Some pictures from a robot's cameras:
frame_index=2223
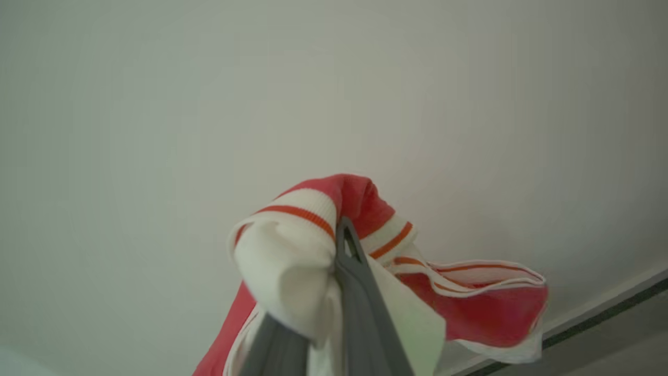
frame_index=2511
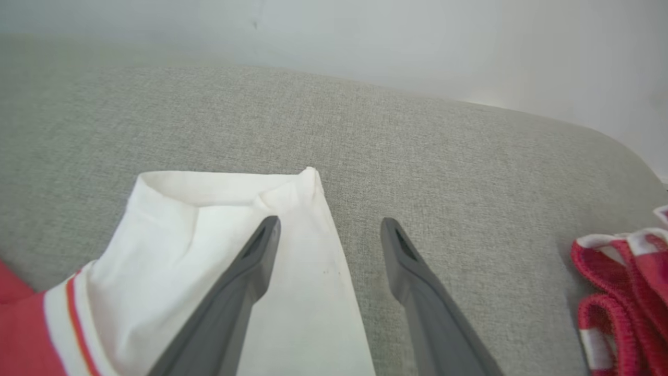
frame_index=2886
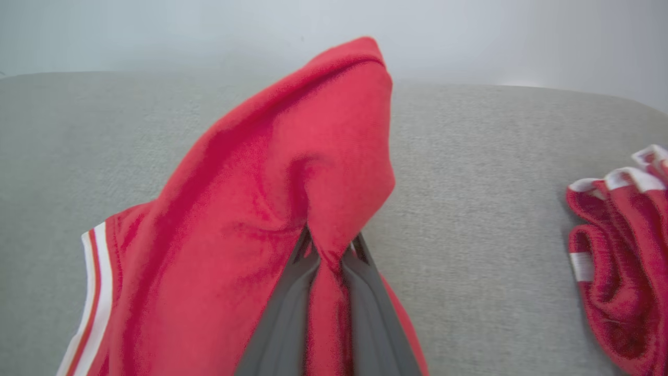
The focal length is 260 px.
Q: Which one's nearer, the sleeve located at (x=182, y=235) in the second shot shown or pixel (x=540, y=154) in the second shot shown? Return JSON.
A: {"result": "sleeve located at (x=182, y=235) in the second shot shown"}
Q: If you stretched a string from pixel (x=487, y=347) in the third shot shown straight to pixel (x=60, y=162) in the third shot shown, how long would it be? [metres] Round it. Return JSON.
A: {"result_m": 0.41}
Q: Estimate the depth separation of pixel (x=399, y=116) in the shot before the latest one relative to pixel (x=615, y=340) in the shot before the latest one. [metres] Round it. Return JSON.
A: {"result_m": 0.09}
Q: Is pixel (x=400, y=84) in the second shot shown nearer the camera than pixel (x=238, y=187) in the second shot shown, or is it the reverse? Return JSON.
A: {"result": "pixel (x=238, y=187) in the second shot shown"}
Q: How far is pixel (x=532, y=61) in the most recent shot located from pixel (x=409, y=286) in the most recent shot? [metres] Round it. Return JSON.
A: {"result_m": 0.54}
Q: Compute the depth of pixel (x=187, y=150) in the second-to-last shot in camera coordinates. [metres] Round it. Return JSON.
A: {"result_m": 0.17}
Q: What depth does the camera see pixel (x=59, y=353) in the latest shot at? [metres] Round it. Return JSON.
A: {"result_m": 0.17}
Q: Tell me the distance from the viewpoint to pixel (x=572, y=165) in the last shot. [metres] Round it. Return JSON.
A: {"result_m": 0.22}
